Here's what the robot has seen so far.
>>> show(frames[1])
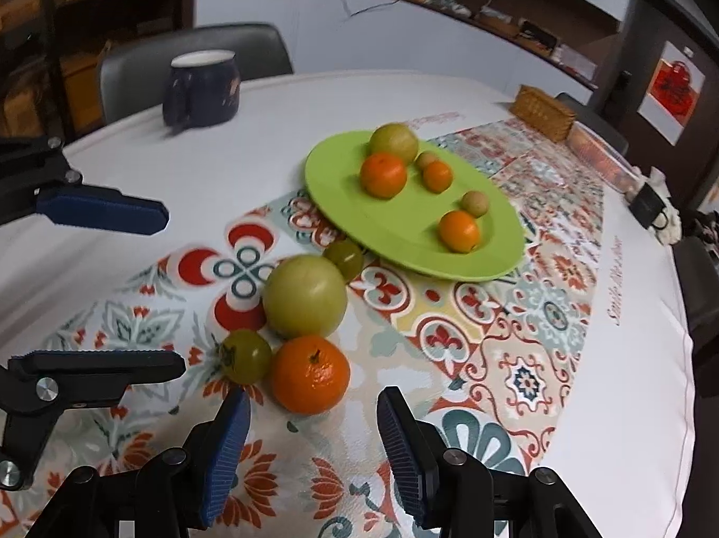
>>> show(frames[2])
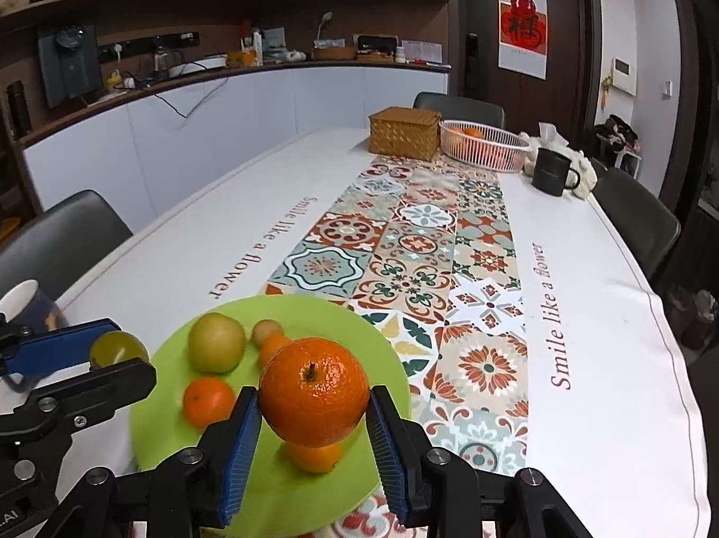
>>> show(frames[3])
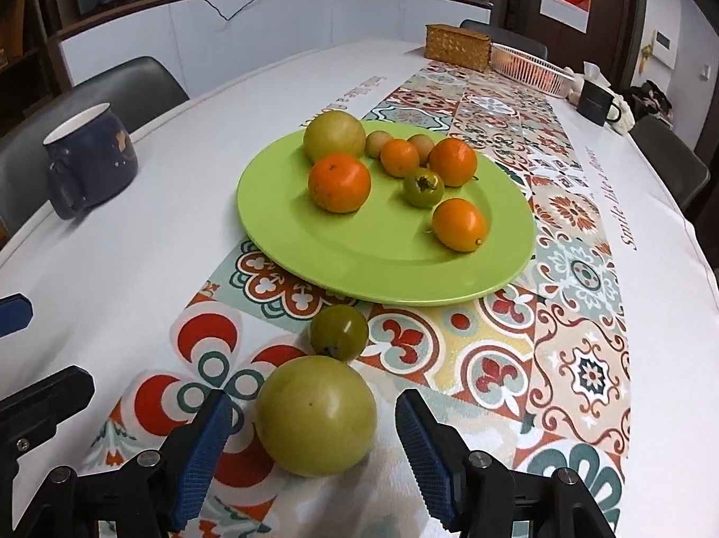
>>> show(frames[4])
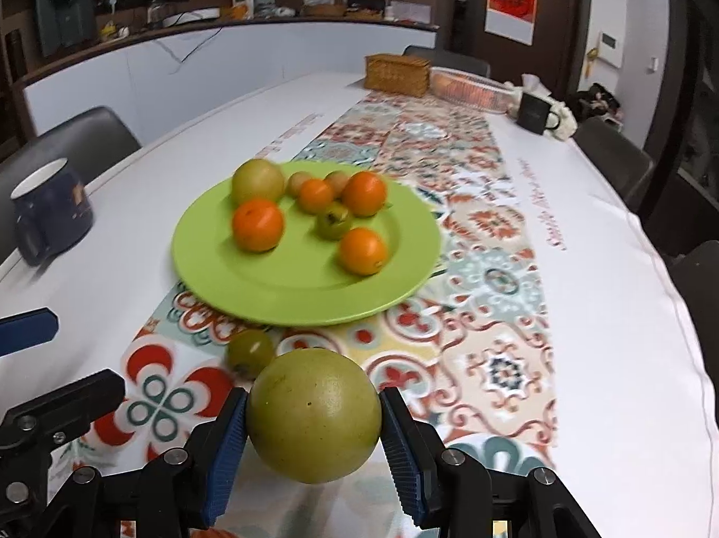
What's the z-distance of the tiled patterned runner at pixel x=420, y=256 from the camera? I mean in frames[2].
about 15.1 inches

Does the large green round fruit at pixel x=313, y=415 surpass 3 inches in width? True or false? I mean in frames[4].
false

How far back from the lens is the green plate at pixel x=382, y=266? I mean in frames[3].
about 7.0 inches

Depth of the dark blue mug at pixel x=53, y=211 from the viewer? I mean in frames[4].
about 9.3 inches

